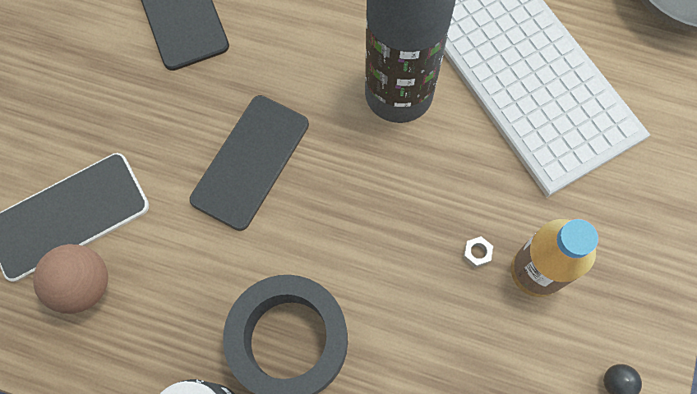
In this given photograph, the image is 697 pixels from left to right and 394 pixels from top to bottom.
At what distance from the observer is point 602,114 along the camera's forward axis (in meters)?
0.70

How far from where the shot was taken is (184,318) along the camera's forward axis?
0.66 meters

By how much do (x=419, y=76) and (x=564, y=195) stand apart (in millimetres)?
205

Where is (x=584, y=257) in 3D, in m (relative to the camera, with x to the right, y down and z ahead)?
(0.198, 0.051, 0.556)

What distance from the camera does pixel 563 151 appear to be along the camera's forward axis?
691mm

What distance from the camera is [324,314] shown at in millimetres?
611

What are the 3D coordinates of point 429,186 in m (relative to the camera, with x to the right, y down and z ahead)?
(0.085, -0.011, 0.699)

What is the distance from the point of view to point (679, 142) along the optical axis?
2.330 ft

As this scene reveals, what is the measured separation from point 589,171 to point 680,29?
0.21m

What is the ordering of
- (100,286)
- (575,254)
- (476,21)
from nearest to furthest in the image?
(575,254)
(100,286)
(476,21)

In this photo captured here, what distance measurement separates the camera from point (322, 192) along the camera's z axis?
2.293ft

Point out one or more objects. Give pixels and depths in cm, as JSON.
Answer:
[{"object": "phone", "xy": [69, 214], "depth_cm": 68.7}, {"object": "nut", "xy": [483, 245], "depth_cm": 66.9}]

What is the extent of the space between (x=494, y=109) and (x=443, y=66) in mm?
79

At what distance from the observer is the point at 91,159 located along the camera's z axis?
71.4cm

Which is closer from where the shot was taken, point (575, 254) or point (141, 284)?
point (575, 254)

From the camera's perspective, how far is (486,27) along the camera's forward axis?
738 mm

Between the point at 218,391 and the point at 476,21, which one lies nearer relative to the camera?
the point at 218,391

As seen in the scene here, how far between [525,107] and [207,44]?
0.36 meters
